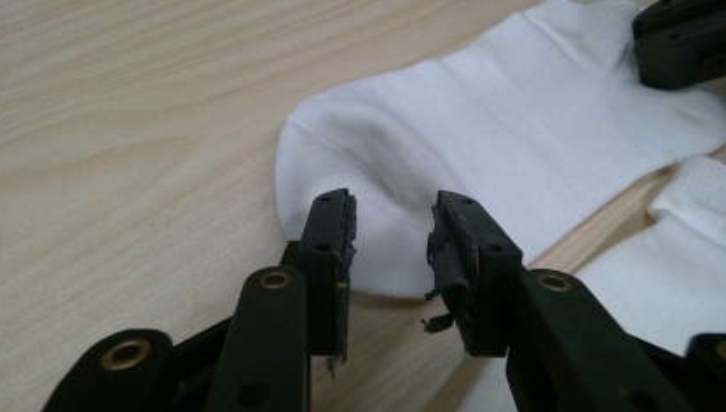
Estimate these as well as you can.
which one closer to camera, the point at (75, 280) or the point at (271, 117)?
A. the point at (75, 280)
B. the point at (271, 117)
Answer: A
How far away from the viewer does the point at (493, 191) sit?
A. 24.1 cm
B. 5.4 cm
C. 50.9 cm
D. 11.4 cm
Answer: D
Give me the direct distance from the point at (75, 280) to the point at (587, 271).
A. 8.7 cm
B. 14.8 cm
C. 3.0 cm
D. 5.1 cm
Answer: B
